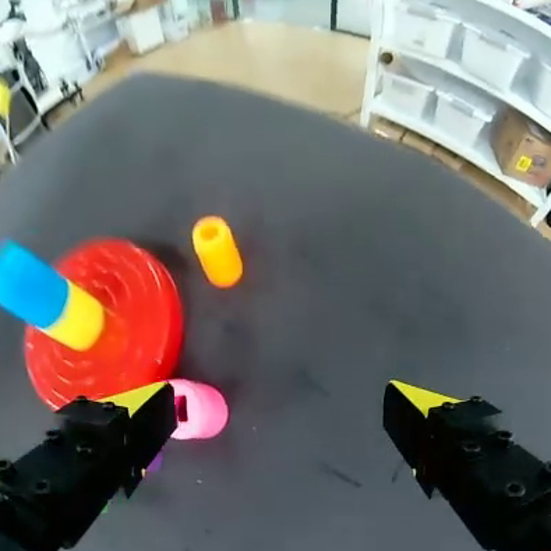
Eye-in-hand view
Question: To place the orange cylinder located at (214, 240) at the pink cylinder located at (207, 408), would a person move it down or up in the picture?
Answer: Down.

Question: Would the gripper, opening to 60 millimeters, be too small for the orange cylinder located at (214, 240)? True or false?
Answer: False.

